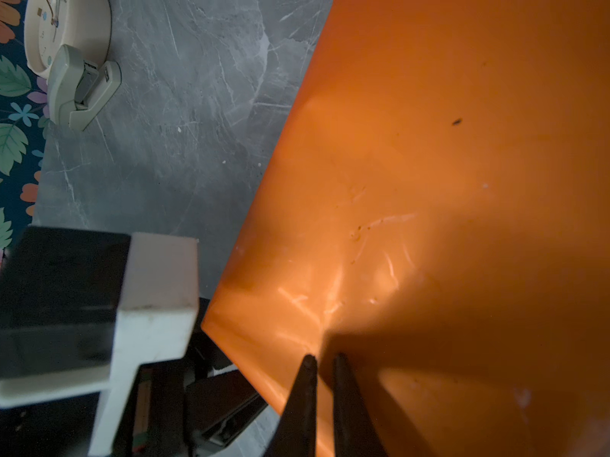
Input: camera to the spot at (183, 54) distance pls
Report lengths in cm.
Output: 25.5 cm
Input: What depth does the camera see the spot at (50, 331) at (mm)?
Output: 70 mm
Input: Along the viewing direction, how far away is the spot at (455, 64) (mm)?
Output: 69 mm
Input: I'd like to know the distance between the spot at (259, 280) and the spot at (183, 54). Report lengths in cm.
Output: 25.5 cm
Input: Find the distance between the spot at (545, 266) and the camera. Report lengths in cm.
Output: 6.2 cm
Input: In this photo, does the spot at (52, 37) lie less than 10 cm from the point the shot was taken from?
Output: no
